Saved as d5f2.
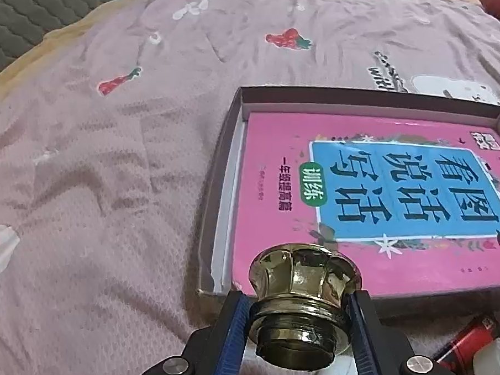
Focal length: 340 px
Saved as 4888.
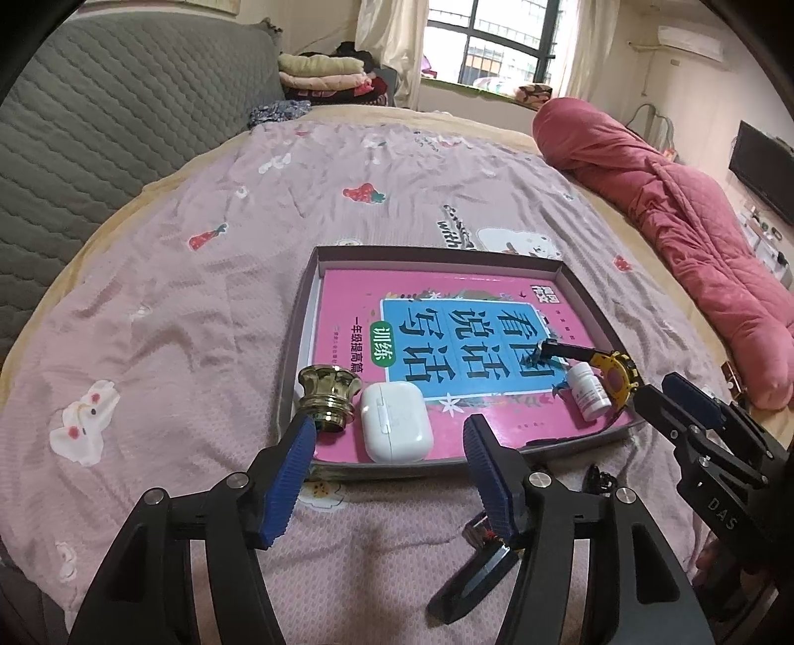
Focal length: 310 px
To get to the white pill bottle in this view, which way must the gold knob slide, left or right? Right.
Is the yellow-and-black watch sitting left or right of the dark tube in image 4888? Right.
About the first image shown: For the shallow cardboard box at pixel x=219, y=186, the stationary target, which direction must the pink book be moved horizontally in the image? Left.
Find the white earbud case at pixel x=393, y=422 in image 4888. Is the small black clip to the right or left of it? Right.
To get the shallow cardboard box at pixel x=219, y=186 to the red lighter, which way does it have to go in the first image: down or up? Down.
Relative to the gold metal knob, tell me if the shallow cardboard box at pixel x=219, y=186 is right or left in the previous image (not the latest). Left.
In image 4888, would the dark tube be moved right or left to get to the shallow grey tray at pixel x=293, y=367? Left.
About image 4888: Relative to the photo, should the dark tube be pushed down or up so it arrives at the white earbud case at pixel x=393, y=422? Up.
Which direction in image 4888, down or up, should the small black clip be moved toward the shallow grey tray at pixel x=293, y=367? Up.
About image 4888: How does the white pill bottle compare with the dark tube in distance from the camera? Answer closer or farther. Farther.
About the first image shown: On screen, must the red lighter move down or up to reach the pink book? Up.
